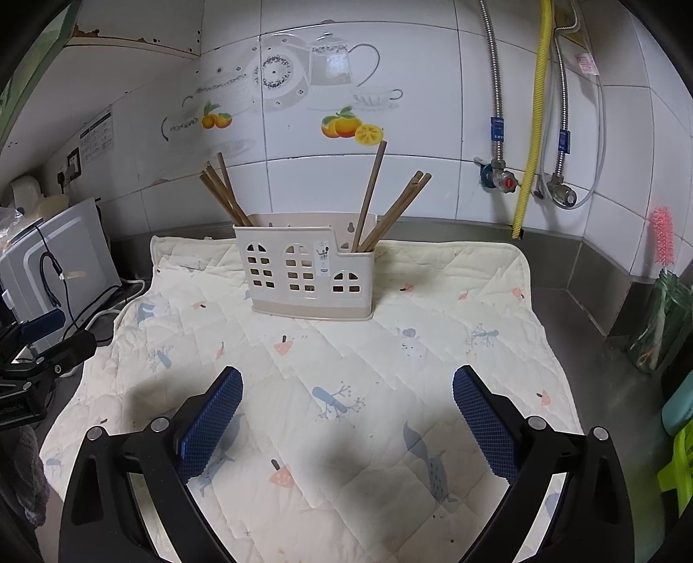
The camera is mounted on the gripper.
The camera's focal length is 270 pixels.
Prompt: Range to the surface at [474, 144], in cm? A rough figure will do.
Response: It's 36 cm away.

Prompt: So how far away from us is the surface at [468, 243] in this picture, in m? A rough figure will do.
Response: Somewhere near 0.42 m.

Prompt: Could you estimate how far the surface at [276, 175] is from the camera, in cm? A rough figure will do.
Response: Maybe 42 cm.

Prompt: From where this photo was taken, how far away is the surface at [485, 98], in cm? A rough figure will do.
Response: 31 cm.

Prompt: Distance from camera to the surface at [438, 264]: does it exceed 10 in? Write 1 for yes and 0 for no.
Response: 1

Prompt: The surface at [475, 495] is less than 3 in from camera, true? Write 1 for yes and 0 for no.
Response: 0

